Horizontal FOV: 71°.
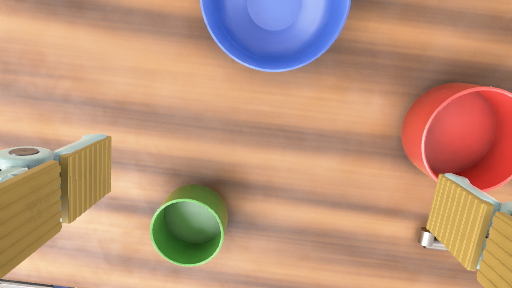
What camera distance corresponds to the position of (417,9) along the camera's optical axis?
1.165ft

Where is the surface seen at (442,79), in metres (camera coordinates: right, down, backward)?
(0.191, -0.066, -0.370)

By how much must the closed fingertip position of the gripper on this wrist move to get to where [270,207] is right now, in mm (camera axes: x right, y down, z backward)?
(8, 51, -210)

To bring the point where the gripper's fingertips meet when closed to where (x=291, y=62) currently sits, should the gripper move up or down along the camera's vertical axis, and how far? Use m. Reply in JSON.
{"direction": "up", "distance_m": 0.095}

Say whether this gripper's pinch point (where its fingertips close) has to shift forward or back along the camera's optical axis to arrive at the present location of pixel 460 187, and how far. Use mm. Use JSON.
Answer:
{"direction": "back", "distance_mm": 26}

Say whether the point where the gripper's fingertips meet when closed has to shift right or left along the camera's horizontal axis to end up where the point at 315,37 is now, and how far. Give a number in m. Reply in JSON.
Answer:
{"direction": "right", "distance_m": 0.048}

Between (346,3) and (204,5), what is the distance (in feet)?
0.400

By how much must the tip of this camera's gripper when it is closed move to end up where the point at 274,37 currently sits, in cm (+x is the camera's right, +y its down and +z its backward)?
(1.0, -12.6, -15.7)

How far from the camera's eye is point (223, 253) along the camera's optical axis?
16.73 inches

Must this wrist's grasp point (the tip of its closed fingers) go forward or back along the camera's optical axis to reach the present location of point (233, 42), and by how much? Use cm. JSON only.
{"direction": "forward", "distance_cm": 14.2}

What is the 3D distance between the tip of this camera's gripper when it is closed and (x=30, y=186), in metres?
0.113

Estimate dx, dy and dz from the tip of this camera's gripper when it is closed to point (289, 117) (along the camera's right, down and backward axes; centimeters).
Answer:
(2.7, -4.9, -18.6)

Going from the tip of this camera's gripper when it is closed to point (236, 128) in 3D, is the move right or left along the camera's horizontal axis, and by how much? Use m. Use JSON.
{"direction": "left", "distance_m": 0.029}

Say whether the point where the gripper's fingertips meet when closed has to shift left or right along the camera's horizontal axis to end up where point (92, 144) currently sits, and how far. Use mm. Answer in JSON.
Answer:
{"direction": "left", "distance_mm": 88}

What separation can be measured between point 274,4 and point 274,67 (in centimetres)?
7.3

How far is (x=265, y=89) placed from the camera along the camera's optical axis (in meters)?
0.378

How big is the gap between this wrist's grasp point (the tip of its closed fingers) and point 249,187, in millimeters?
208

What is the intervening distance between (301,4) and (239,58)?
88 millimetres

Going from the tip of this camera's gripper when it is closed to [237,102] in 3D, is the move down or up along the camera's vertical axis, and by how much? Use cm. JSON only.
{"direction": "up", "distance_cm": 6.5}

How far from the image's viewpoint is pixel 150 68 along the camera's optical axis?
37.7cm
